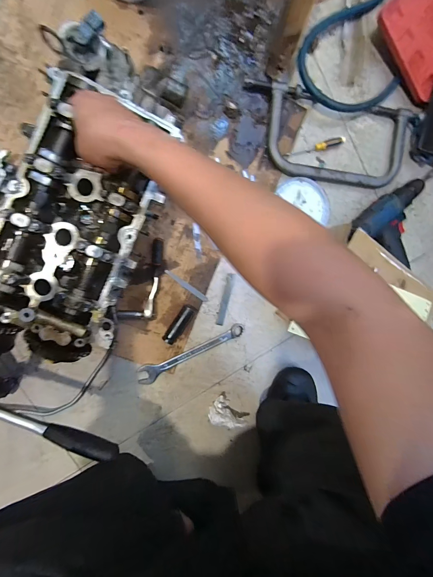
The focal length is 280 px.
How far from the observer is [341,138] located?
556 mm

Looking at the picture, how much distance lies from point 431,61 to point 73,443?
0.932 m

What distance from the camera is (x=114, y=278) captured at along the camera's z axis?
406mm

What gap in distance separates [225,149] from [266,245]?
399 millimetres

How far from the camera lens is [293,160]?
56.0cm

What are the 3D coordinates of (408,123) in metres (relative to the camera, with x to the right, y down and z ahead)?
(0.401, -0.344, 0.585)

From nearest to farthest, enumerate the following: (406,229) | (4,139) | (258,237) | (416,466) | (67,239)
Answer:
1. (416,466)
2. (258,237)
3. (67,239)
4. (4,139)
5. (406,229)

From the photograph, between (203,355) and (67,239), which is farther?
(203,355)

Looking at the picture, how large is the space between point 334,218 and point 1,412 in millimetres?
658

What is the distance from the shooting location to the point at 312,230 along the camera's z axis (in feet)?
0.697

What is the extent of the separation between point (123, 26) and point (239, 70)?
0.706 feet

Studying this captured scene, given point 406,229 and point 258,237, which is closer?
point 258,237

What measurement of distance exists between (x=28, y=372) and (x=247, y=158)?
0.576m

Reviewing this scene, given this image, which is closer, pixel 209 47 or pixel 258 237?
pixel 258 237

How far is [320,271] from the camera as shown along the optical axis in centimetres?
20.6

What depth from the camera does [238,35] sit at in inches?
20.85

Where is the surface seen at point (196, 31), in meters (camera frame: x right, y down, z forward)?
(-0.037, -0.476, 0.518)

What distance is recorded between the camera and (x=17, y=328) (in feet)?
1.227

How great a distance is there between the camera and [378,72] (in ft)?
1.888

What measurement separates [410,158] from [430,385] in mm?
609

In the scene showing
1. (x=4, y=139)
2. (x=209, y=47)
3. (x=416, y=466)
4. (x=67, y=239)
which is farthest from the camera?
(x=209, y=47)

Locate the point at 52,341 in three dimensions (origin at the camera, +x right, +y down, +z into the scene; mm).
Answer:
(-215, 69, 368)

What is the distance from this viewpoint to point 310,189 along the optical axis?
0.563 meters
